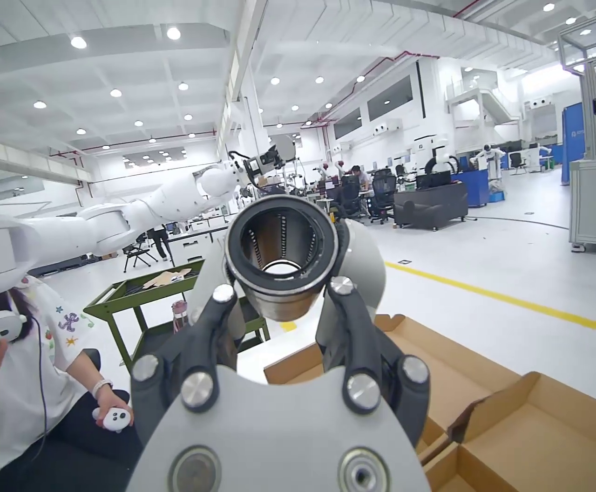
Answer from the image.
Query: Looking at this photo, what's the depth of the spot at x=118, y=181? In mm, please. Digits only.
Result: 6450
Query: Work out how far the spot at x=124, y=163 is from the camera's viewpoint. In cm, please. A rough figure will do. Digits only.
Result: 654
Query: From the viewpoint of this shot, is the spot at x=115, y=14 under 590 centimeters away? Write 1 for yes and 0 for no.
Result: 1
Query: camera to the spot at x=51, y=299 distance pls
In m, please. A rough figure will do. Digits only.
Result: 0.72
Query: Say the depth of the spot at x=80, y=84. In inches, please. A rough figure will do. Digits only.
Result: 149
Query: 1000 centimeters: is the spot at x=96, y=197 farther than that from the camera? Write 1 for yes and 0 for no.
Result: 0
